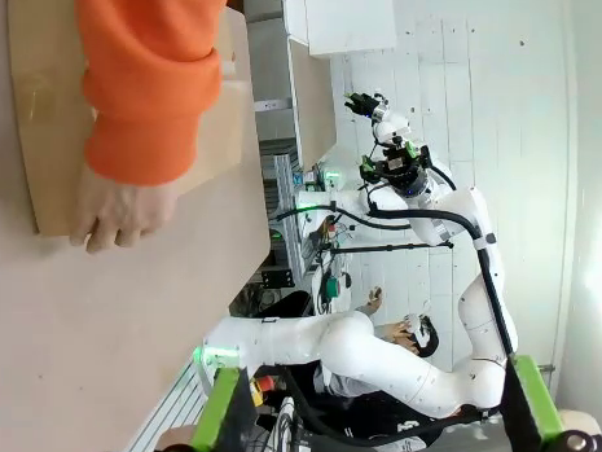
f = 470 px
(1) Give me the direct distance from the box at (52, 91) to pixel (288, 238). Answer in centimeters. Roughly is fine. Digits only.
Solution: 170
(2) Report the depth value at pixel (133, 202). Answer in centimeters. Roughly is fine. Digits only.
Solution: 37
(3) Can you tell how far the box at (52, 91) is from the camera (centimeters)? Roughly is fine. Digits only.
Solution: 36
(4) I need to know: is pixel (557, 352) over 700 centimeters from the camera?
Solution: no
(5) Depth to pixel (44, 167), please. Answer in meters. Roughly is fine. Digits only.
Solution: 0.39
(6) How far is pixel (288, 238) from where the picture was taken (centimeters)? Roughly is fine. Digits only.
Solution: 204
